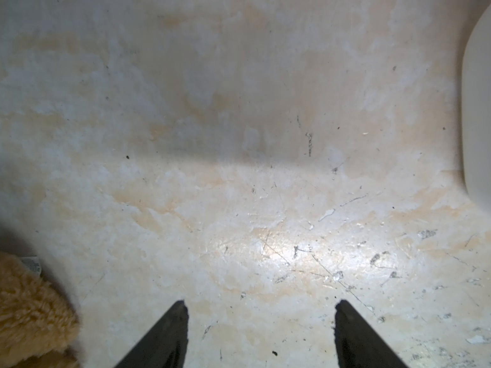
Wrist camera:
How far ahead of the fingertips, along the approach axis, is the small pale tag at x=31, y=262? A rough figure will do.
9cm
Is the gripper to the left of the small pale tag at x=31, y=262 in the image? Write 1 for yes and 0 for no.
0
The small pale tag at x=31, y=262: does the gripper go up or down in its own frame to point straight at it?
down
